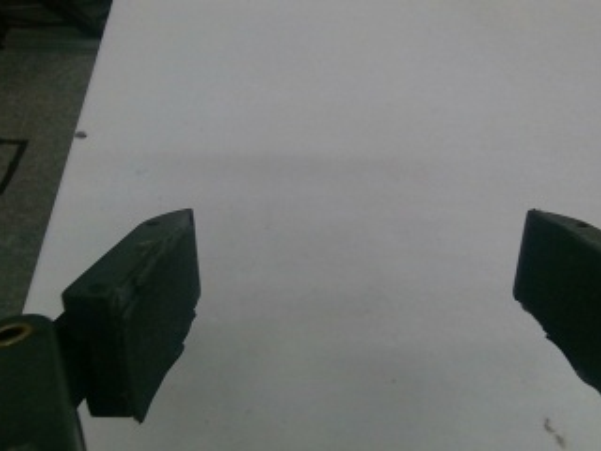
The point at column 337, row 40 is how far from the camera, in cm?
21 centimeters

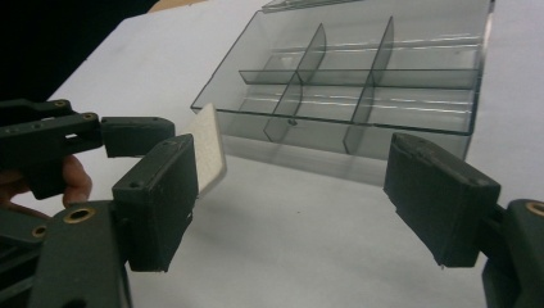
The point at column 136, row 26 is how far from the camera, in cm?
53 centimeters

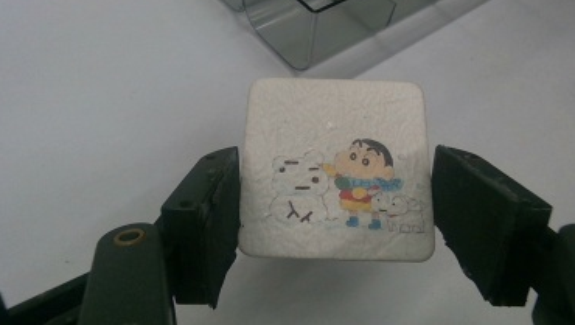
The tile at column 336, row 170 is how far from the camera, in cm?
9 centimeters

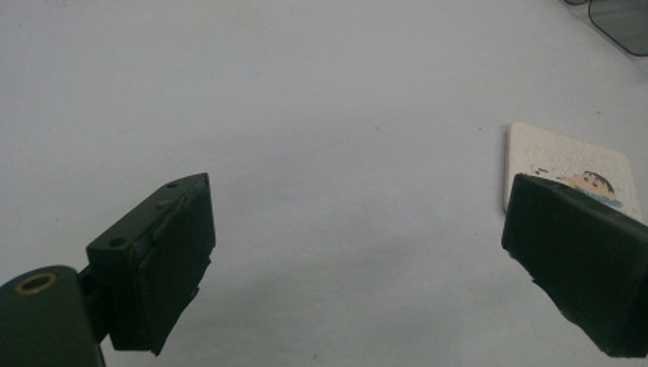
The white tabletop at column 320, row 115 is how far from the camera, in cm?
17 centimeters

